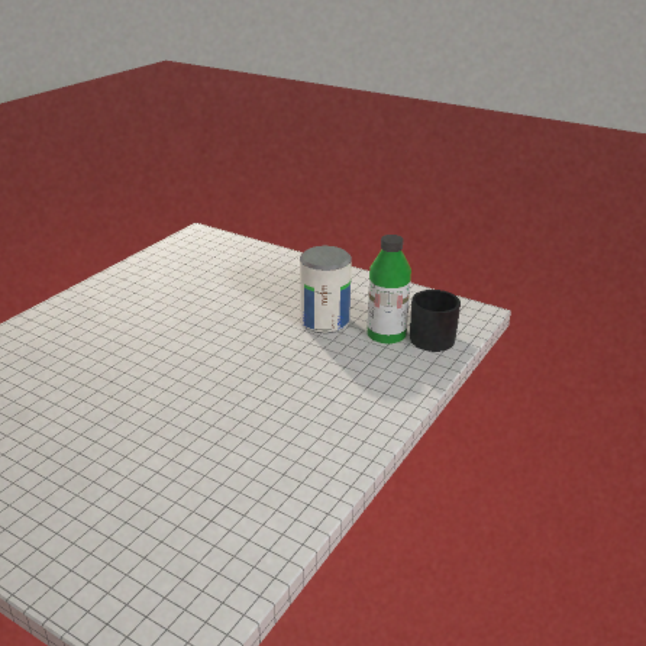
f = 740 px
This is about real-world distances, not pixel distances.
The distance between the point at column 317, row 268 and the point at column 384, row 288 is 9.6 centimeters.
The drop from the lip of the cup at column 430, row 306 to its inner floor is 6.2 centimeters.
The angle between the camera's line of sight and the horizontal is 31°.
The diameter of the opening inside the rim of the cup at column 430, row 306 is 5.9 centimeters.
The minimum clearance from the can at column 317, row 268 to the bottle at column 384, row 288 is 2.9 centimeters.
